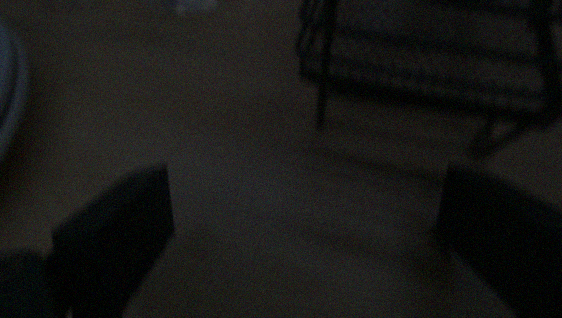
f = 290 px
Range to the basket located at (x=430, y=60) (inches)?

5 inches.

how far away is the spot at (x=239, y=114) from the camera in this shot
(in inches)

5 inches.

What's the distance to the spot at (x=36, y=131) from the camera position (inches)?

5 inches.

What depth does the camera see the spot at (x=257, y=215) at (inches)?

4 inches.

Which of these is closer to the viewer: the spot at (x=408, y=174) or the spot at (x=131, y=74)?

The spot at (x=408, y=174).

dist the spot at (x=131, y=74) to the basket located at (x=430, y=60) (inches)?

6 inches.

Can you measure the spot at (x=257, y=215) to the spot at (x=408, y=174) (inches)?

2 inches.

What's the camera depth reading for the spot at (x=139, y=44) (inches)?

6 inches.

